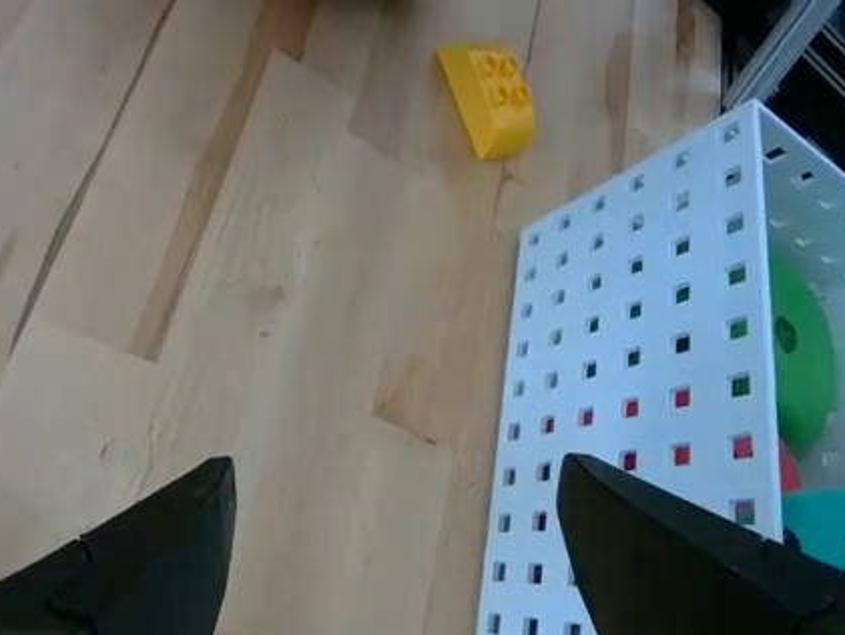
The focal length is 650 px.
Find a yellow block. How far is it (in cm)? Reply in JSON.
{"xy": [486, 101], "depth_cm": 32.0}
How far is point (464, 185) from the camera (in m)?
0.325
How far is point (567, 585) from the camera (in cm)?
23.3
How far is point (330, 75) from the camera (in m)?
0.297
